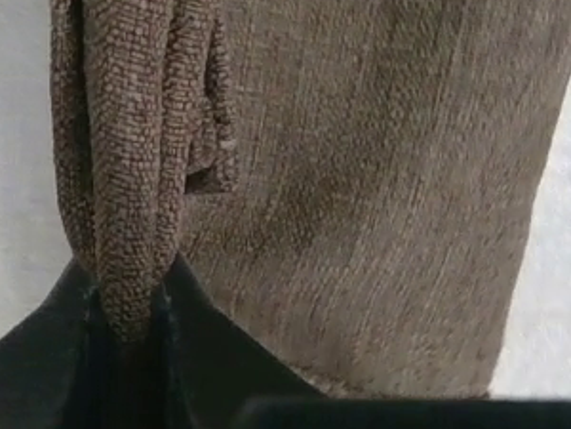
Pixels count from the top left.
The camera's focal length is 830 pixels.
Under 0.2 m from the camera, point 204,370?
Yes.
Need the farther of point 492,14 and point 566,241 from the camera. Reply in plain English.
That's point 566,241.
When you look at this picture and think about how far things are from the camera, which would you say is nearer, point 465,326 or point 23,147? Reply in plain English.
Point 23,147, by the look of it.
